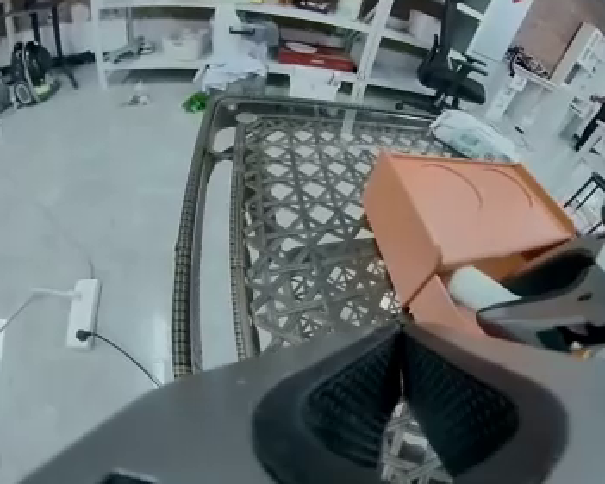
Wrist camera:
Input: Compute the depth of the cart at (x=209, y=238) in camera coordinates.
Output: 28.5 centimetres
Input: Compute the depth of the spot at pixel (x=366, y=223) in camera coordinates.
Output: 30.7 centimetres
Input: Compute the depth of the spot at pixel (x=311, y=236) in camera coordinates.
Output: 28.9 centimetres
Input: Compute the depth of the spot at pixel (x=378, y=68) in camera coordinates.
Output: 209.3 centimetres
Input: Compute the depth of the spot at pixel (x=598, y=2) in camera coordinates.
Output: 110.5 centimetres
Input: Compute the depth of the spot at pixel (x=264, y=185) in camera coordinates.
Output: 32.7 centimetres
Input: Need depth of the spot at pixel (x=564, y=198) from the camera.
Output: 163.3 centimetres
